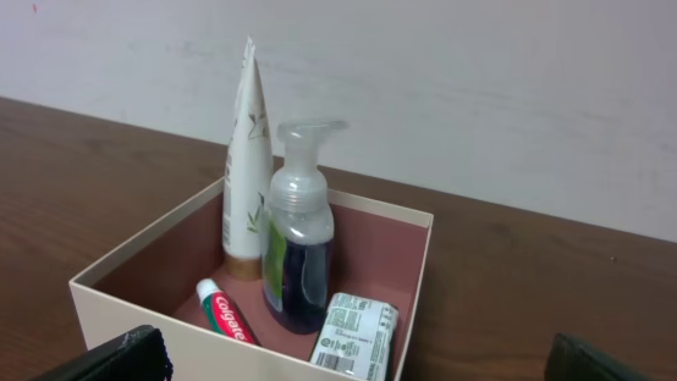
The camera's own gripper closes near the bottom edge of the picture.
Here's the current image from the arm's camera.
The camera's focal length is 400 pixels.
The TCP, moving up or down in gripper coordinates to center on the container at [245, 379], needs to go 8.5 centimetres down.
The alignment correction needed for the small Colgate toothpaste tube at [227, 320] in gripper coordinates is 9.1 centimetres left and 11.7 centimetres down.
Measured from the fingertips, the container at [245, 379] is 12.5 centimetres away.
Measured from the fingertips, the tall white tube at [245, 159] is 23.5 centimetres away.
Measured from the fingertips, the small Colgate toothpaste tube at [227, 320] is 21.8 centimetres away.
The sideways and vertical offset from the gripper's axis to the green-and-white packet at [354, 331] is 0.2 centimetres right and 12.3 centimetres down.
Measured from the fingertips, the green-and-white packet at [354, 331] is 19.9 centimetres away.
